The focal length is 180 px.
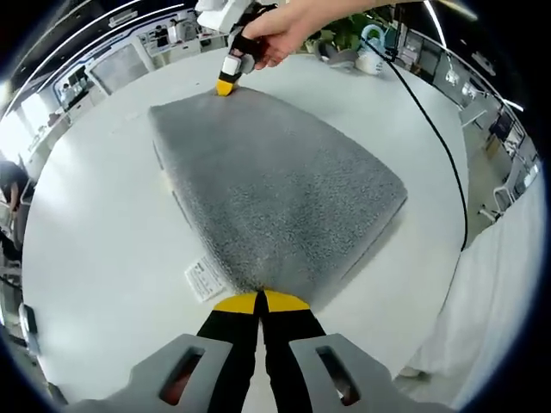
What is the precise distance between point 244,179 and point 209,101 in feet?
0.583

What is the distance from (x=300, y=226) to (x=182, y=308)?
0.373 ft

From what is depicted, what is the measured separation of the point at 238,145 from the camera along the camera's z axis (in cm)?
17.5

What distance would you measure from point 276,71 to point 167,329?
0.531 meters

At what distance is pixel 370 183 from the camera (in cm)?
14.7

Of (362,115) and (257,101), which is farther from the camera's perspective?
(362,115)

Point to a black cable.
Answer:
[434, 128]

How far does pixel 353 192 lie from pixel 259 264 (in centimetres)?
9.7

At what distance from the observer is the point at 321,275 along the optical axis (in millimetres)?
115

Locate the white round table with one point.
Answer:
[95, 214]

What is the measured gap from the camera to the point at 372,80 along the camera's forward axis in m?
0.402

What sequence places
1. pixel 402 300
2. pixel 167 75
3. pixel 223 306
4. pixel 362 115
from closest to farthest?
pixel 223 306, pixel 402 300, pixel 362 115, pixel 167 75

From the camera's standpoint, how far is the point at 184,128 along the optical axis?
0.195 m

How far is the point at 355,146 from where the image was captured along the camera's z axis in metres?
0.172

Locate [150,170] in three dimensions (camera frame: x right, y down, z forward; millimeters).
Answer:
(-150, -48, 193)

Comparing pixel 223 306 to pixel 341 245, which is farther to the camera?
pixel 341 245

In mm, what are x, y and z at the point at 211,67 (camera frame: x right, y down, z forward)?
(-183, -452, 432)

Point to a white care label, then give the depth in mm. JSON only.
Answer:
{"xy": [204, 277], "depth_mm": 131}

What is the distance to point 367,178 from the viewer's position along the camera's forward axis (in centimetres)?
15.0

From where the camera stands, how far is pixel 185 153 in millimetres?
171

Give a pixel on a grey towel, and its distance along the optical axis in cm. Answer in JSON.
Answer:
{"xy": [275, 185], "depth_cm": 15.1}
